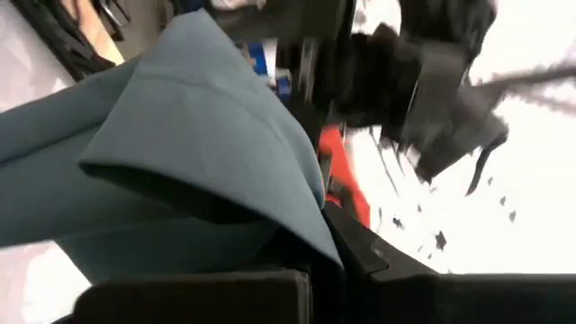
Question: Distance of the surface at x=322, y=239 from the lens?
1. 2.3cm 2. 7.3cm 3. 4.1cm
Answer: 2

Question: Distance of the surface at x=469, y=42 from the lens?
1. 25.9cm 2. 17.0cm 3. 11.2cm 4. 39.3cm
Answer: 1

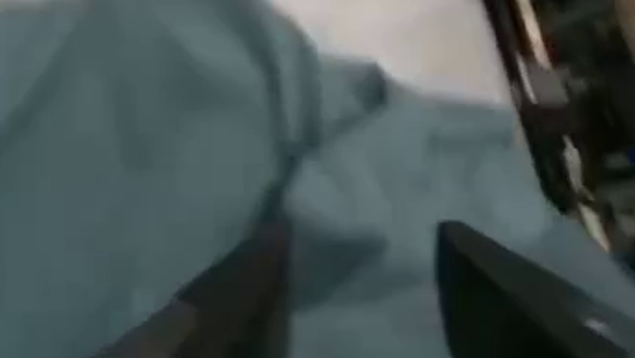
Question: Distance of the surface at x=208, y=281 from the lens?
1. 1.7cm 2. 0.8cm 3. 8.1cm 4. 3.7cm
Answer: 3

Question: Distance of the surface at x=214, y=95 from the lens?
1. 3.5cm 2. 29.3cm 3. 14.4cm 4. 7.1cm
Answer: 2

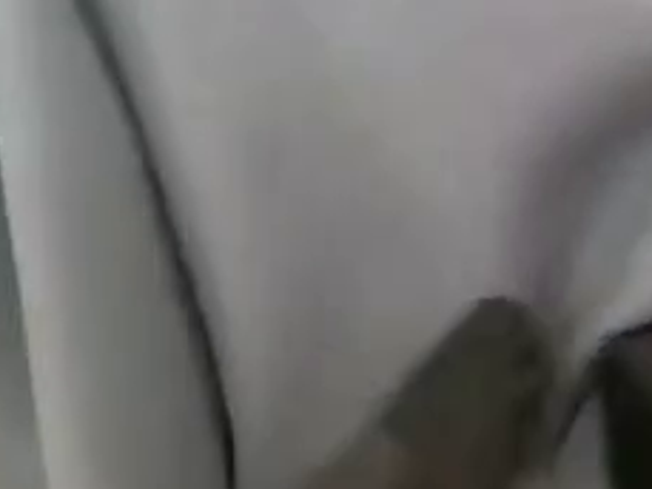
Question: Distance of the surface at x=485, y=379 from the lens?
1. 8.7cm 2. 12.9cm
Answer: 1

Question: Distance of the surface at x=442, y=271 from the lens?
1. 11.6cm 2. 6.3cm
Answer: 1

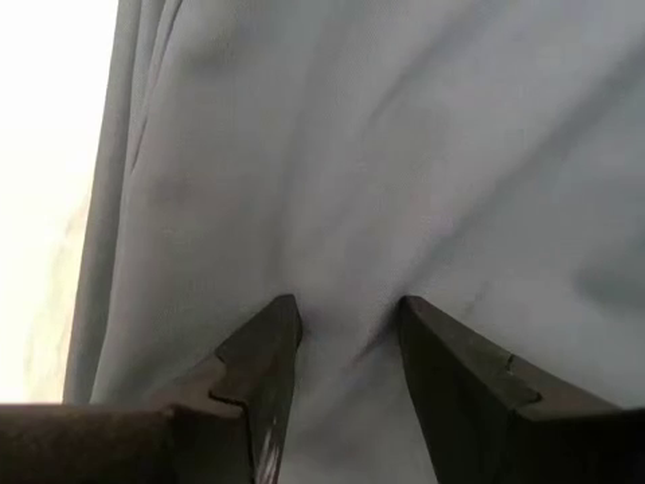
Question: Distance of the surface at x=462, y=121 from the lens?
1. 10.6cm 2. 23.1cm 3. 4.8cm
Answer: 1

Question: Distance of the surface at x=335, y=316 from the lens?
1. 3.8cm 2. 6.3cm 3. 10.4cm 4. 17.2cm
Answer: 3

